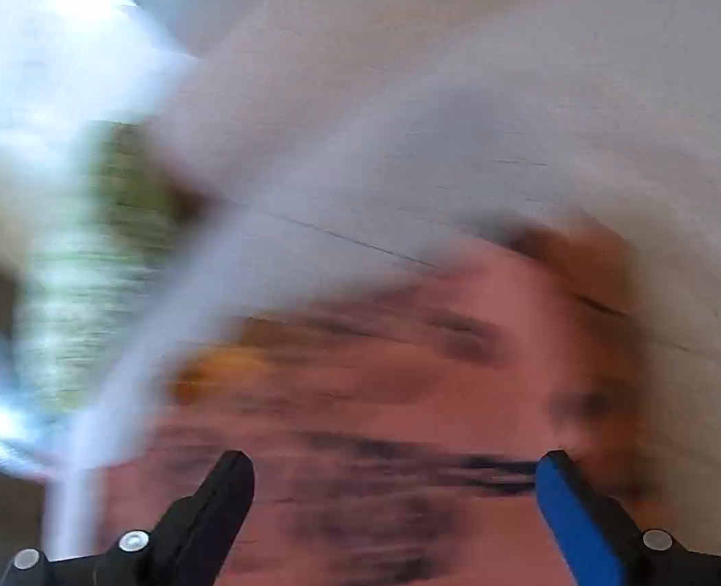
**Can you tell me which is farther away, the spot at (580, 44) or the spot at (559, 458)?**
the spot at (580, 44)

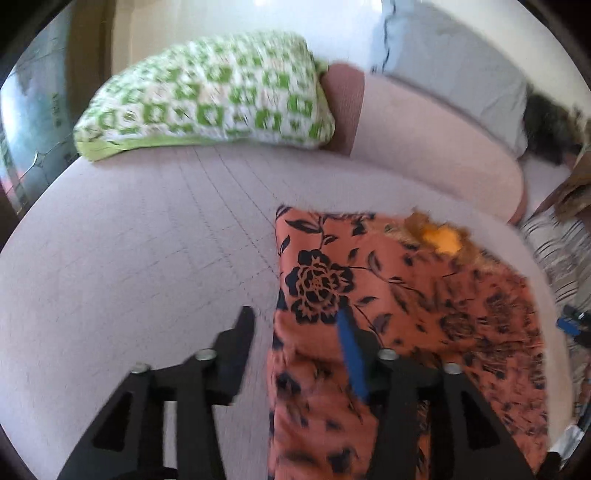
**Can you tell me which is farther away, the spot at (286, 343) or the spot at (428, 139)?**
the spot at (428, 139)

